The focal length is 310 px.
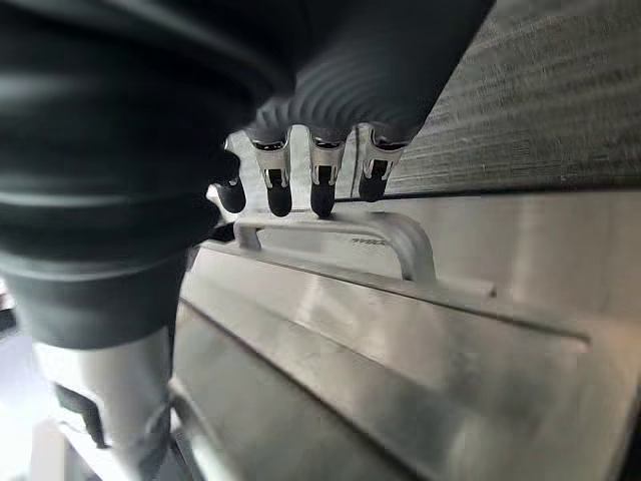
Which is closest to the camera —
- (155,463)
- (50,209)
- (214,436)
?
(50,209)

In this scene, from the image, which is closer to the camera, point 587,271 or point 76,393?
point 76,393

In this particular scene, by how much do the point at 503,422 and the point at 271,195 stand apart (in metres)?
0.133

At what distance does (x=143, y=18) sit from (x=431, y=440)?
4.07 inches

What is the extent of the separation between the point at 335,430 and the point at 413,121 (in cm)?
9.4

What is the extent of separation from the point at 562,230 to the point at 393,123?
100 mm

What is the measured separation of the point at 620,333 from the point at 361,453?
69 millimetres

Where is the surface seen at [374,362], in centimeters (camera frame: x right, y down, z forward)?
(2.2, 3.4, 10.1)

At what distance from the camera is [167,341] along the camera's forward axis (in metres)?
0.063

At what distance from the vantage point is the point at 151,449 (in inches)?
2.65

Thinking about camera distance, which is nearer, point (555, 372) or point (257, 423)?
point (555, 372)

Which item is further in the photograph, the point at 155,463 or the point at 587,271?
the point at 587,271

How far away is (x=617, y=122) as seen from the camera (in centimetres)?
19.9

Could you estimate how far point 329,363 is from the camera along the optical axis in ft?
0.358

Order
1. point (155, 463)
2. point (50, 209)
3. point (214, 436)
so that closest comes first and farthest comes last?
point (50, 209), point (155, 463), point (214, 436)

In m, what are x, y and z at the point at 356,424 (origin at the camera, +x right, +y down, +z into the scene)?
(0.015, 0.051, 0.096)

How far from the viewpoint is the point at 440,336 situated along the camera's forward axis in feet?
0.297

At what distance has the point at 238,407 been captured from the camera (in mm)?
108

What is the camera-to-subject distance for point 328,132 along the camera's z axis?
124mm

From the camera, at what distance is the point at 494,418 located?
0.264 feet

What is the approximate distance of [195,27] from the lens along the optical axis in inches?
1.42

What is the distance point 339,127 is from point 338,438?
9.7 centimetres

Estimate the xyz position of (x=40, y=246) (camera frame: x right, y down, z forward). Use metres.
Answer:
(-0.040, -0.002, 0.047)
